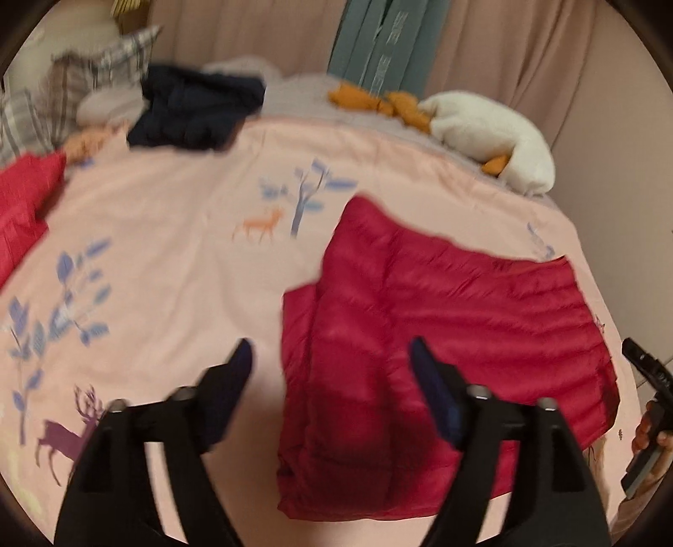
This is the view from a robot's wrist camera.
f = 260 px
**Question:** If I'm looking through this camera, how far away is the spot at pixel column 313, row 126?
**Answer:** It's about 46.6 cm away.

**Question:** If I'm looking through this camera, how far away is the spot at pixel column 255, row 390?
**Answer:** It's about 18.3 cm away.

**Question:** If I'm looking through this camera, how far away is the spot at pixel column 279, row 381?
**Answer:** It's about 19.3 cm away.

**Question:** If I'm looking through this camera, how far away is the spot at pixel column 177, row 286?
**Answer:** It's about 23.0 cm away.

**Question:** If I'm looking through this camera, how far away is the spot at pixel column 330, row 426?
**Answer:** It's about 12.3 cm away.

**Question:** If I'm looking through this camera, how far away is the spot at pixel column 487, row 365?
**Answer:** It's about 15.6 cm away.

